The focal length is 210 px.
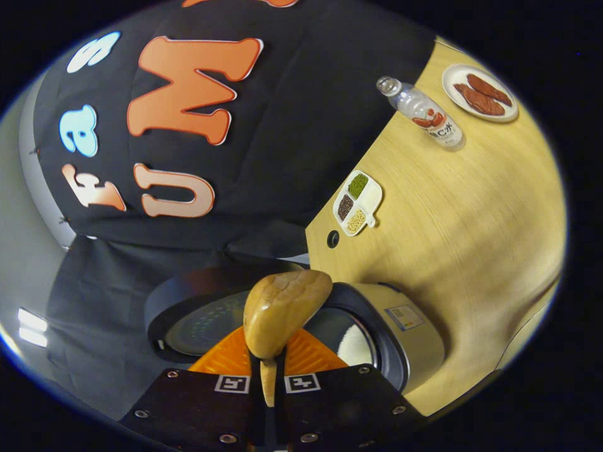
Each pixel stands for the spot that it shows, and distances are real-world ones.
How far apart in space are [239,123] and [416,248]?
506 millimetres

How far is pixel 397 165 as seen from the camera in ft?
1.344

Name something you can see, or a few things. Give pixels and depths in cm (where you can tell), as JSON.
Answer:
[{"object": "small bottle", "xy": [423, 113]}, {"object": "cooker", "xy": [407, 339], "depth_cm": 16.5}, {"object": "spoon", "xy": [284, 307], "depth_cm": 7.9}]

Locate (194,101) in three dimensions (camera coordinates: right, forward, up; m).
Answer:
(-0.237, 0.347, 0.348)

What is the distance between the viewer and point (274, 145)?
0.510 m

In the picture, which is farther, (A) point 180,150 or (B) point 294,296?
(A) point 180,150

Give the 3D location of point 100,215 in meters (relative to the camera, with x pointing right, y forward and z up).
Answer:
(-0.853, 0.543, 0.064)

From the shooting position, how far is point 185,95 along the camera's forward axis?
32.6 centimetres

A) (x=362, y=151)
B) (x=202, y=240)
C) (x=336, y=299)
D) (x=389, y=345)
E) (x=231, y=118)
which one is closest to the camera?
(x=389, y=345)

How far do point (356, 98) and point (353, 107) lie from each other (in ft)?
0.108

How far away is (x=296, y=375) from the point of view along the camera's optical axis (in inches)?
2.47

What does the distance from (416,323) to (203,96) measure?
0.631m

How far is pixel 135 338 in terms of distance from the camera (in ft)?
1.862

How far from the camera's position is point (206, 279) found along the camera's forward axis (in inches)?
5.83

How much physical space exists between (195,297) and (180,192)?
0.578 m

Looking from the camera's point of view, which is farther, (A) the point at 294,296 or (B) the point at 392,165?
(B) the point at 392,165

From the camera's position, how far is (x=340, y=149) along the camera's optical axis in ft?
1.784

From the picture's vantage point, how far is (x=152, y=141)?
40.3cm
